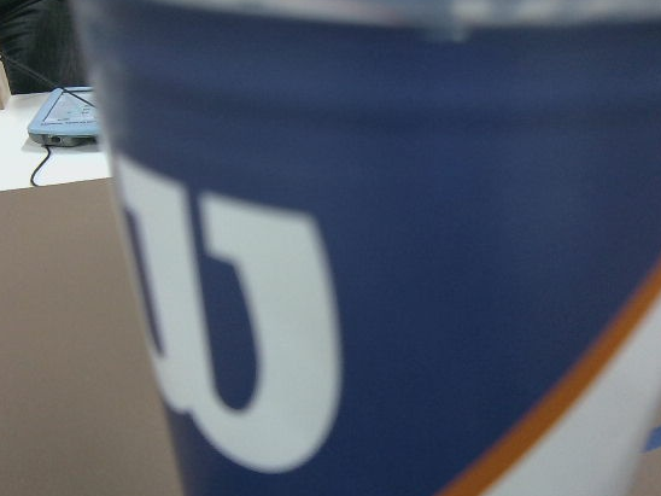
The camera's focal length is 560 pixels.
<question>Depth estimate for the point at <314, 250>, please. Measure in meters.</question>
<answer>about 0.146 m</answer>
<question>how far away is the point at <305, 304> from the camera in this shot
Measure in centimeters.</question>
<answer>about 14.7 cm</answer>
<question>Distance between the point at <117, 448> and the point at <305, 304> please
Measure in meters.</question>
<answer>about 0.182 m</answer>
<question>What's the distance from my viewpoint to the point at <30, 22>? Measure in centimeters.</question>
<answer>about 121.2 cm</answer>
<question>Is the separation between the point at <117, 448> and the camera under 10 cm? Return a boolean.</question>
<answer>false</answer>
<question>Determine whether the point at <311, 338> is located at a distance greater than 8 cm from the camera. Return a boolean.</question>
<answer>true</answer>
